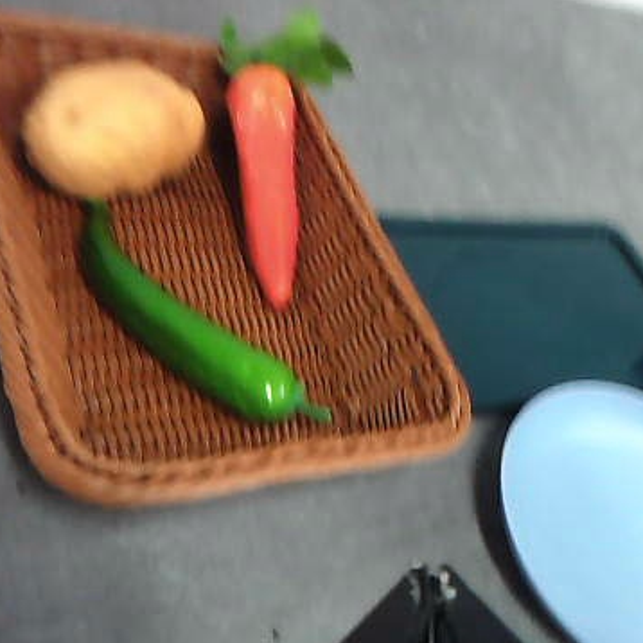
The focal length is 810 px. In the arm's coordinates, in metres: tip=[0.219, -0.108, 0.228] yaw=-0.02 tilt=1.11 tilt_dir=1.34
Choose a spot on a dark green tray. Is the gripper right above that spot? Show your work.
Dark green tray: pixel (537, 304)
Spot straight below the gripper: below the picture
Gap right in the picture ≈ 0.163 m
Gap up in the picture ≈ 0.357 m
Picture right, in the arm's axes = (cos(yaw), sin(yaw)) = (cos(-0.02), sin(-0.02)) = (1.000, -0.020)
Picture up, in the arm's axes = (-sin(yaw), cos(yaw)) = (0.020, 1.000)
Move = gap right · picture right + gap up · picture up = 0.163 · (1.000, -0.020) + 0.357 · (0.020, 1.000) = (0.170, 0.354) m
Target = tip + move = (0.219, -0.108) + (0.170, 0.354) = (0.389, 0.246) m
Distance to move = √(0.170² + 0.354²) = 0.393 m
Lined up (within 0.02 m)? 0.393 ≥ 0.02, so no
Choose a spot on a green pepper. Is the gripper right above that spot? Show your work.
Green pepper: pixel (185, 334)
Spot straight below the gripper: below the picture
Gap right in the picture ≈ -0.050 m
Gap up in the picture ≈ 0.207 m
Picture right, in the arm's axes = (cos(yaw), sin(yaw)) = (cos(-0.02), sin(-0.02)) = (1.000, -0.020)
Picture up, in the arm's axes = (-sin(yaw), cos(yaw)) = (0.020, 1.000)
Move = gap right · picture right + gap up · picture up = -0.050 · (1.000, -0.020) + 0.207 · (0.020, 1.000) = (-0.046, 0.208) m
Target = tip + move = (0.219, -0.108) + (-0.046, 0.208) = (0.173, 0.100) m
Distance to move = √((-0.046)² + 0.208²) = 0.213 m
Lined up (within 0.02 m)? 0.213 ≥ 0.02, so no
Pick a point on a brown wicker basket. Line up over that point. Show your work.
Brown wicker basket: pixel (42, 419)
Spot straight below the gripper: below the picture
Gap right in the picture ≈ -0.087 m
Gap up in the picture ≈ 0.123 m
Picture right, in the arm's axes = (cos(yaw), sin(yaw)) = (cos(-0.02), sin(-0.02)) = (1.000, -0.020)
Picture up, in the arm's axes = (-sin(yaw), cos(yaw)) = (0.020, 1.000)
Move = gap right · picture right + gap up · picture up = -0.087 · (1.000, -0.020) + 0.123 · (0.020, 1.000) = (-0.085, 0.125) m
Target = tip + move = (0.219, -0.108) + (-0.085, 0.125) = (0.134, 0.017) m
Distance to move = √((-0.085)² + 0.125²) = 0.151 m
Lined up already (within 0.02 m)? 0.151 ≥ 0.02, so no
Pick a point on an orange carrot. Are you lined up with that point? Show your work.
Orange carrot: pixel (266, 178)
Spot straight below the gripper: below the picture
Gap right in the picture ≈ -0.031 m
Gap up in the picture ≈ 0.330 m
Picture right, in the arm's axes = (cos(yaw), sin(yaw)) = (cos(-0.02), sin(-0.02)) = (1.000, -0.020)
Picture up, in the arm's axes = (-sin(yaw), cos(yaw)) = (0.020, 1.000)
Move = gap right · picture right + gap up · picture up = -0.031 · (1.000, -0.020) + 0.330 · (0.020, 1.000) = (-0.024, 0.331) m
Target = tip + move = (0.219, -0.108) + (-0.024, 0.331) = (0.195, 0.223) m
Distance to move = √((-0.024)² + 0.331²) = 0.332 m
Lined up (within 0.02 m)? 0.332 ≥ 0.02, so no
